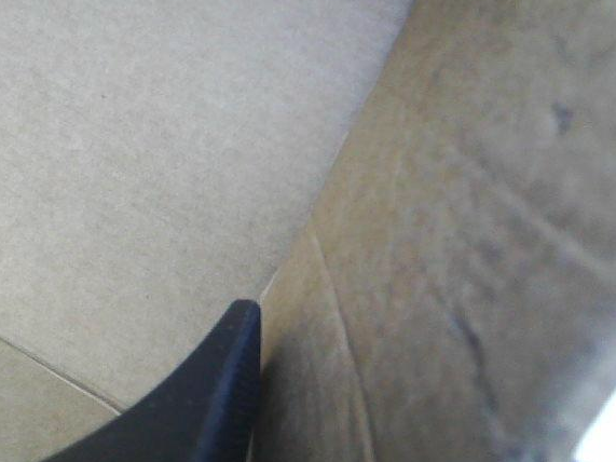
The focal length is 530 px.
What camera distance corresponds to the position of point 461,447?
0.232 feet

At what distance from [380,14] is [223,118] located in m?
0.069

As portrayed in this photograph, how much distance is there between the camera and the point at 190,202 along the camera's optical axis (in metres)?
0.205

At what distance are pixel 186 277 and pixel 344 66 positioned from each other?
0.101m

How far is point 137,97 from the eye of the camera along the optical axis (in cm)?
20.3

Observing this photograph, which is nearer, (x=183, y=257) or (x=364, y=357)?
(x=364, y=357)

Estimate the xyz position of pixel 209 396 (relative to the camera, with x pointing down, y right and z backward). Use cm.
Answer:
(2.5, -1.5, -8.1)

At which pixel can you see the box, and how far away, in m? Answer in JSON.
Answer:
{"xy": [125, 127], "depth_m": 0.205}

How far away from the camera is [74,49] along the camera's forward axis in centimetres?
20.4

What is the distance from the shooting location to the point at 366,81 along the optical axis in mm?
193

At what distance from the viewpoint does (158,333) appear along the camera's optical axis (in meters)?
0.212

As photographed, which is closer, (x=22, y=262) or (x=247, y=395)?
(x=247, y=395)

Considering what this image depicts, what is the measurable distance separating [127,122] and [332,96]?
0.262 feet

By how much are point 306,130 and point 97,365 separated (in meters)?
0.124

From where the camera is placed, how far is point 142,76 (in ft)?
0.662

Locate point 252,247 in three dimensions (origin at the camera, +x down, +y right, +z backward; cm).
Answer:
(0.6, -2.1, -20.4)

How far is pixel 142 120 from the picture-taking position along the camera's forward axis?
0.668 feet
